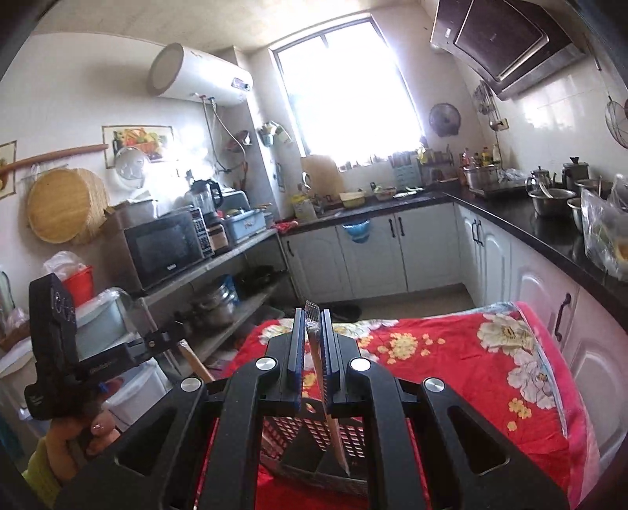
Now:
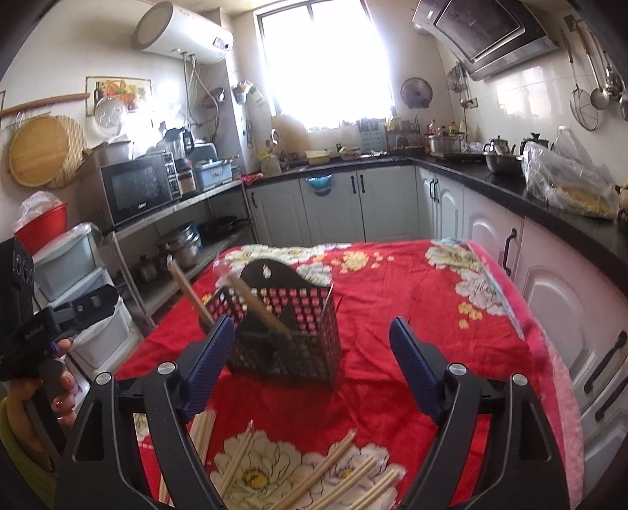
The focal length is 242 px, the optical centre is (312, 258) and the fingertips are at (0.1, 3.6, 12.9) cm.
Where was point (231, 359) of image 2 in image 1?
[273, 467]
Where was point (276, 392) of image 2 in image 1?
[321, 502]
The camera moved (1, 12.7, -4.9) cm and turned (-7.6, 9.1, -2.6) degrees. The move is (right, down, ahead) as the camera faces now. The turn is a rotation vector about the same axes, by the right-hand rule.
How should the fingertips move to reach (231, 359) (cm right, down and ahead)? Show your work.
In image 1: (273, 467)
Lens distortion: too large to triangulate
Estimated depth ≈ 32.6 cm
Right of the camera ≈ -12.1 cm
Down from the camera ≈ 15.2 cm
Offset = (right, down, depth) - fingertips = (-12.1, 15.2, 32.6) - (0.1, 3.6, 12.9) = (-12.2, 11.6, 19.7) cm
Between the fingers? no
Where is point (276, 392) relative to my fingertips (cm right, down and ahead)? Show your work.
In image 1: (321, 502)
Lens distortion: too large to triangulate
Estimated depth ≈ 29.1 cm
Right of the camera ≈ -4.9 cm
Down from the camera ≈ 18.3 cm
Offset = (right, down, depth) - fingertips = (-4.9, 18.3, 29.1) - (0.1, 3.6, 12.9) = (-5.0, 14.7, 16.2) cm
Between the fingers? no
